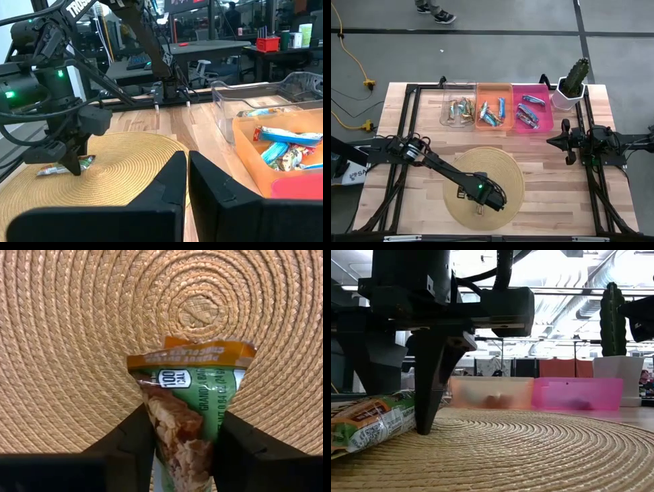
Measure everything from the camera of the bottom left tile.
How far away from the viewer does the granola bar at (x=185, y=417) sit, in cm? 7.3
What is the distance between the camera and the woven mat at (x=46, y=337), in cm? 9.7
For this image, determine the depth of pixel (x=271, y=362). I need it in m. 0.103
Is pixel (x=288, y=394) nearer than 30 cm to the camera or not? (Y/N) Y
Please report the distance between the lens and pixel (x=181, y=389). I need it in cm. 7.5
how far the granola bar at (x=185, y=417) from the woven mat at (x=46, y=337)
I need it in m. 0.071
